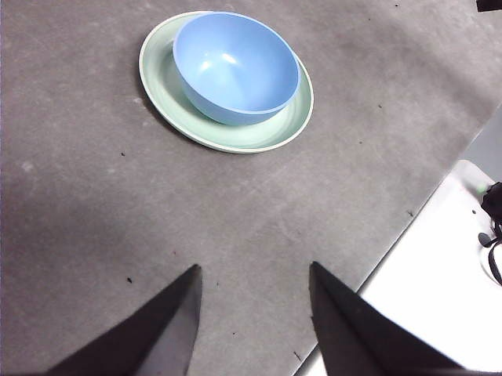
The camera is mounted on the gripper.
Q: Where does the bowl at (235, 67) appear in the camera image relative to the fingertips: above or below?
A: In the camera image, the bowl at (235, 67) is above the fingertips.
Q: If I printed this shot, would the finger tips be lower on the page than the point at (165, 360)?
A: No.
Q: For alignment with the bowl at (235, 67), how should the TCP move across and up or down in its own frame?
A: Move the gripper 27 mm to the left and 57 mm up.
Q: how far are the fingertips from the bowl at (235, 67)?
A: Distance is 361 mm.
